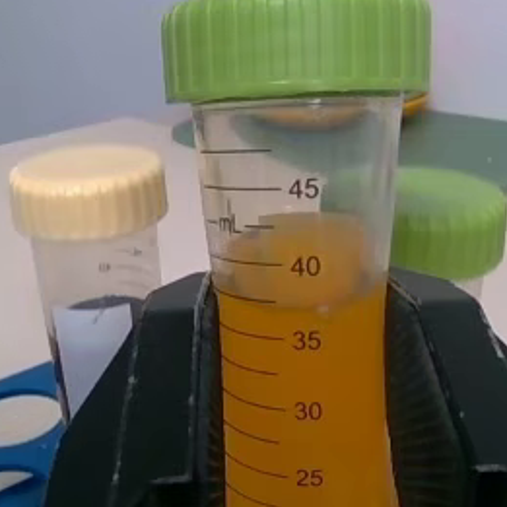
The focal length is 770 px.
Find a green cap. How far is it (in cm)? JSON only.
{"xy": [298, 39], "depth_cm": 7.8}
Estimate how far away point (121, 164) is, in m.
0.16
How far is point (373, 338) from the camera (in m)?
0.10
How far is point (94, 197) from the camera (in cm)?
14.6
